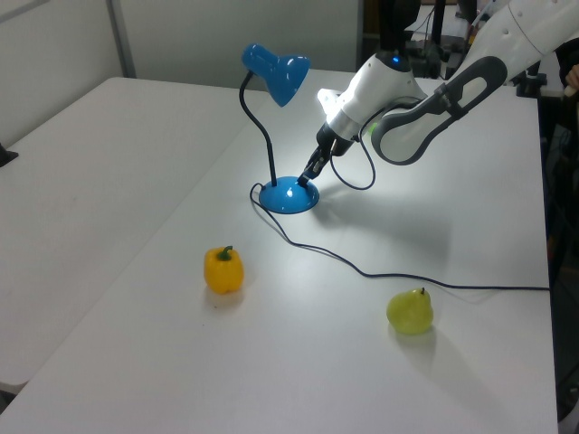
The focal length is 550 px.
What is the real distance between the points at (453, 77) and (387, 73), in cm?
12.6
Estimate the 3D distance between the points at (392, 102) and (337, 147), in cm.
14.8
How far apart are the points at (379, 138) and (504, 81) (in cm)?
22.6
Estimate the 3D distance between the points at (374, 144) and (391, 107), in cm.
7.9
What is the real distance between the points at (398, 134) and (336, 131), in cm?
16.6
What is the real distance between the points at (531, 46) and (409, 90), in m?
0.22
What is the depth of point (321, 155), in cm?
115.4
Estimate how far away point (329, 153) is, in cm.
114.6
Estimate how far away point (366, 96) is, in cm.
103.6
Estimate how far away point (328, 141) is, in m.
1.13
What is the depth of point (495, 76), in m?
0.90
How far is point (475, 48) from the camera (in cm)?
91.7
